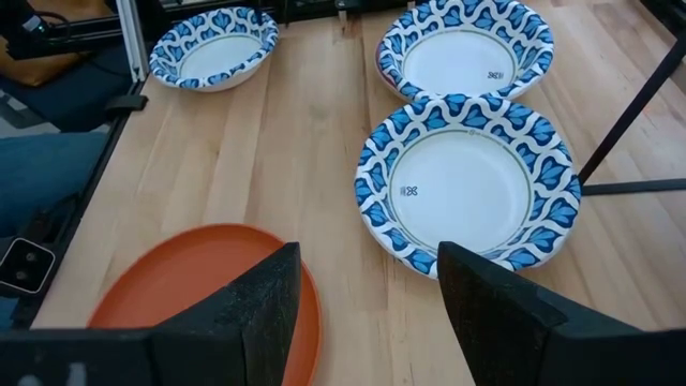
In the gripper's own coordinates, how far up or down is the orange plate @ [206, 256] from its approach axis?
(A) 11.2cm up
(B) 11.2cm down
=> B
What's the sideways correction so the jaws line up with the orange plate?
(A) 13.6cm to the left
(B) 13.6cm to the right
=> A
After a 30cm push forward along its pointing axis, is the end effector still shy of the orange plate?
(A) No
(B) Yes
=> A
